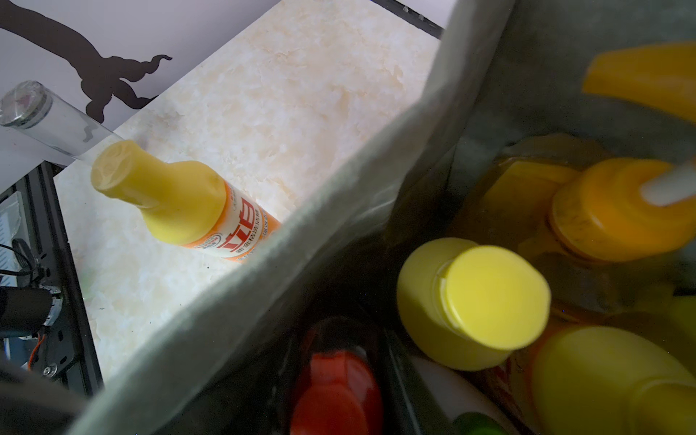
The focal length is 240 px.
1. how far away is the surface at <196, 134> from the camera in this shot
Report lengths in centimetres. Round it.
45 cm.
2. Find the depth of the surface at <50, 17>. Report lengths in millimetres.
397 mm, roughly.
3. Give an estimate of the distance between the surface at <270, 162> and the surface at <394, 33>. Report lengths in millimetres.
The distance is about 317 mm.
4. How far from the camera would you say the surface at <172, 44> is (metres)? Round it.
I'd say 0.52 m.
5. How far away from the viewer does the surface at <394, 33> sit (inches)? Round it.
Close to 18 in.
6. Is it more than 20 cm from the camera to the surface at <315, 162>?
yes
